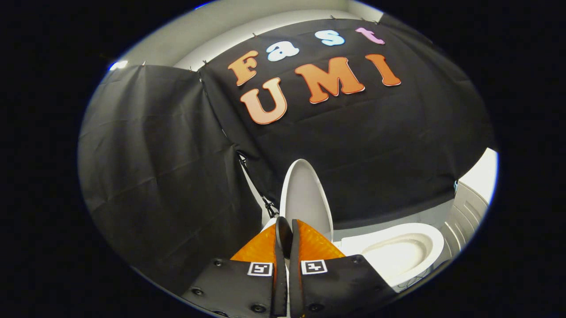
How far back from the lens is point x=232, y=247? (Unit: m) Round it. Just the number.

0.79

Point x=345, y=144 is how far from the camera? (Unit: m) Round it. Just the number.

0.93

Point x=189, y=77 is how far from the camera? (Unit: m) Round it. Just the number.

0.92

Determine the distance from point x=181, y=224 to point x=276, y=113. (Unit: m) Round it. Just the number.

1.03

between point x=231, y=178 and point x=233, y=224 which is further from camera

point x=231, y=178

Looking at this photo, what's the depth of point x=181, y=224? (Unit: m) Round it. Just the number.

0.57

